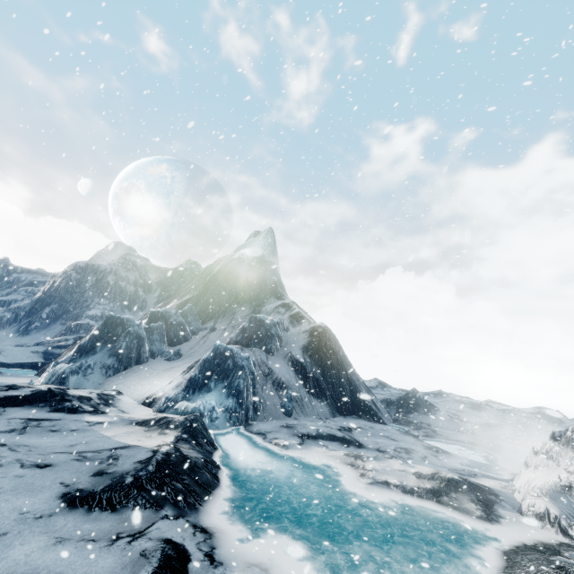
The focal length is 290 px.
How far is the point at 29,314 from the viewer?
62.4 metres

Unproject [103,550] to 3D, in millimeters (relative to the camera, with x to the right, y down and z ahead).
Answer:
(-4336, 6223, 6785)

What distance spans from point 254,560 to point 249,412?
16504mm

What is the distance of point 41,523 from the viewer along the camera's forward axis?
294 inches

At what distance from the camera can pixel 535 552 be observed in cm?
906

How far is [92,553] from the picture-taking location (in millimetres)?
6613

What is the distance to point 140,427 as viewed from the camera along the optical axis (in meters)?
15.9

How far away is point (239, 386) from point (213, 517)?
15.0 meters

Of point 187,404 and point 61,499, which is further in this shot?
point 187,404

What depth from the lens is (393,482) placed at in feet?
46.0

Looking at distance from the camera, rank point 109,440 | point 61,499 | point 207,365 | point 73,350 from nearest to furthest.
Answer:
point 61,499
point 109,440
point 207,365
point 73,350

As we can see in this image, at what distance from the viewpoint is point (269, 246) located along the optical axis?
62875 millimetres

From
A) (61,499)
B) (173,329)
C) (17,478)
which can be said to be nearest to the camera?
(61,499)

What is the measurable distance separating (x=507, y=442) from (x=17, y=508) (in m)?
35.9

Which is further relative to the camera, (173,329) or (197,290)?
(197,290)

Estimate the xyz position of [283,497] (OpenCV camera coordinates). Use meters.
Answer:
(-0.13, 8.71, 11.89)

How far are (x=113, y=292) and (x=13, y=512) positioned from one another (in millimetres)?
71886

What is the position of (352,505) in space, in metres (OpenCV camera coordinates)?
(2.68, 8.99, 11.82)

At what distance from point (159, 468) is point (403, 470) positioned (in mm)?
12432

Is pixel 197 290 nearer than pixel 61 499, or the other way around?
pixel 61 499

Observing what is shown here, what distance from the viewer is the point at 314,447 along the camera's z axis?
18531 millimetres

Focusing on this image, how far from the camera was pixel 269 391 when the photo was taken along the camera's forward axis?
91.0 feet

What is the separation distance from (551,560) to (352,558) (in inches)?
218
